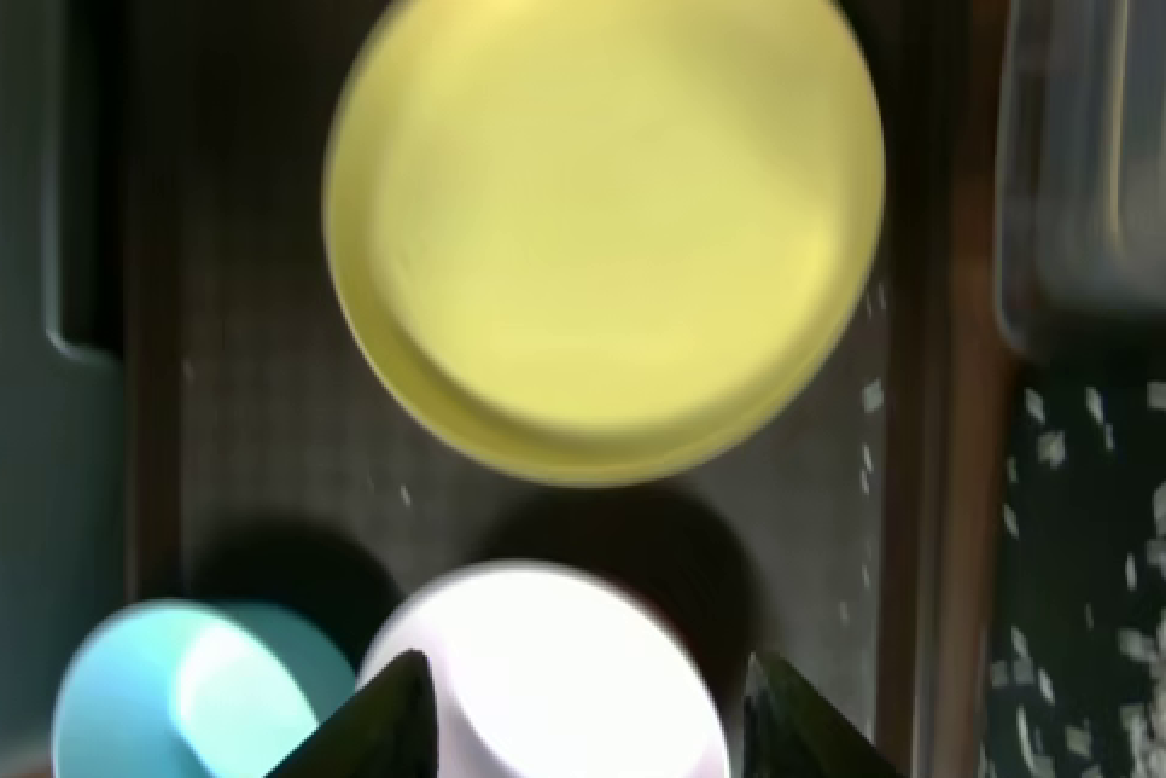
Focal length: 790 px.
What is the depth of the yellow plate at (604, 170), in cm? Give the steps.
Actual size: about 18.5 cm
Opposite edges: (327, 242), (875, 242)
Apparent size = 875 - 327 = 548 px
Distance from the camera = focal length * actual size / apparent size = 790 * 18.5 / 548 = 26.7 cm
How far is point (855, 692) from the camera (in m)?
0.250
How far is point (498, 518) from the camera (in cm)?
28.3
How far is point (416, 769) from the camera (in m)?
0.084
